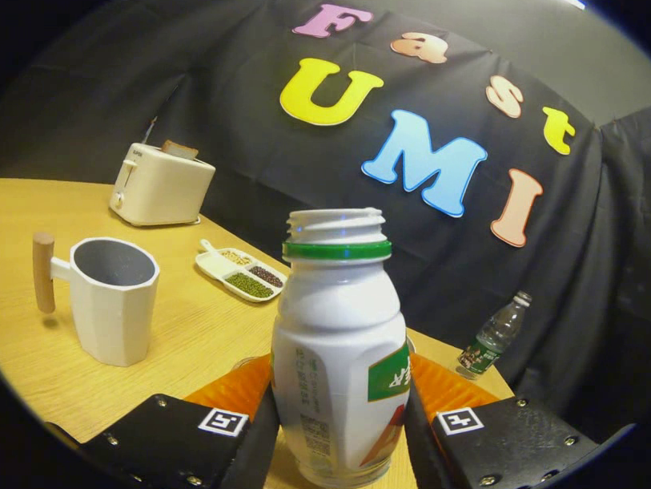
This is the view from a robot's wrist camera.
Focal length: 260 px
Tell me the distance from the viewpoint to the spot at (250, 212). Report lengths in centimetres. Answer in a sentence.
The camera is 79.4 centimetres from the spot at (250, 212).
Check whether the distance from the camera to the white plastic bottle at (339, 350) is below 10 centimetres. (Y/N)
Y
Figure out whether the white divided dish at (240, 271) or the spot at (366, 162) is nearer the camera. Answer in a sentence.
The white divided dish at (240, 271) is closest.
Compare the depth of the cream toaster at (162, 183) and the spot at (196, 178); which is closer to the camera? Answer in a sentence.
It looks like the cream toaster at (162, 183) is nearer.
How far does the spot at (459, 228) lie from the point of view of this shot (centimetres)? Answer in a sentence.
That's 68.8 centimetres.
